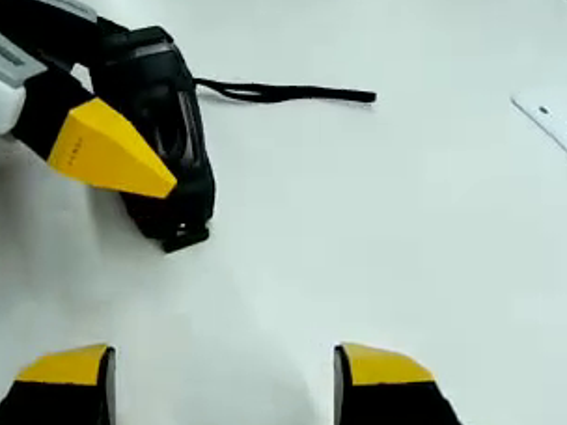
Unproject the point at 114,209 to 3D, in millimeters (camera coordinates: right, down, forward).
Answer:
(-92, 0, 203)

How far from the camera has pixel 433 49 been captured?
34.5 cm

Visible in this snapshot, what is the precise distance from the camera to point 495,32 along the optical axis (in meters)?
0.40

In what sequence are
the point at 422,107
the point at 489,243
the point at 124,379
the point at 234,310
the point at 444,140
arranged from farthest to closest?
the point at 422,107 → the point at 444,140 → the point at 489,243 → the point at 234,310 → the point at 124,379

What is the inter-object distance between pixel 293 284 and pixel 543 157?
0.739ft

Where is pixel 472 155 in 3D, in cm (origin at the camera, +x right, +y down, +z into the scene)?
(13.4, -3.6, 25.2)

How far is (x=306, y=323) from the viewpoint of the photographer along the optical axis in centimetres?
17.4

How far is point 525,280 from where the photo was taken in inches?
7.57

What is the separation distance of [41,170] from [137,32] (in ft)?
0.39

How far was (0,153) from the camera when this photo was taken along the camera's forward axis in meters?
0.22

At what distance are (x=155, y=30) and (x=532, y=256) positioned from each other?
241 millimetres

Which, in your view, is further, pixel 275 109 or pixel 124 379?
pixel 275 109

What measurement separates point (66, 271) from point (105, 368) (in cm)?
10.5

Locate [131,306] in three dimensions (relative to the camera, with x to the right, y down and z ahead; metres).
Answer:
(-0.069, 0.045, 0.170)

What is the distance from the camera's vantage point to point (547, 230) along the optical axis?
8.48 inches

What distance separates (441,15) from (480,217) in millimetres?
309

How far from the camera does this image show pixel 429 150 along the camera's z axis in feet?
0.82

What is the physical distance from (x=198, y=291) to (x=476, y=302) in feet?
0.46

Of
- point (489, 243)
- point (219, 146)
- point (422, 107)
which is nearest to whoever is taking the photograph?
point (489, 243)

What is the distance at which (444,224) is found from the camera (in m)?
0.21

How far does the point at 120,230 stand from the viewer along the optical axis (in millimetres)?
195

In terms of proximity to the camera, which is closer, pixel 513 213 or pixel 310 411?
pixel 310 411

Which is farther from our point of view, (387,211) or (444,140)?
(444,140)
